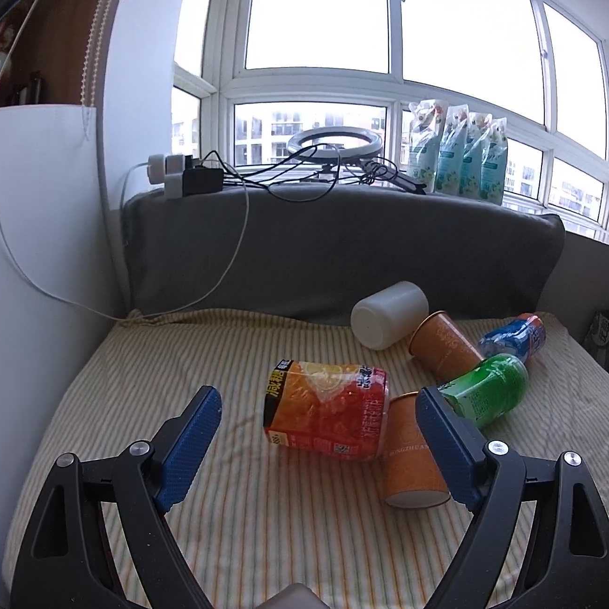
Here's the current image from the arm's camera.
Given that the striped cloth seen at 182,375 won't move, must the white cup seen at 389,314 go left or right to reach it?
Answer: left
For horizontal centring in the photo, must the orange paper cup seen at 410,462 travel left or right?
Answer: left
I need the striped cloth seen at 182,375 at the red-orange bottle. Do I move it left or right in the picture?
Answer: right
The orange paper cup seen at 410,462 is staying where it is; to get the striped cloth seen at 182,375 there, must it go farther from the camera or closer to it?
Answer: closer
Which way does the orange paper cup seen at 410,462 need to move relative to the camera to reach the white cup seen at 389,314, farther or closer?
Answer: farther
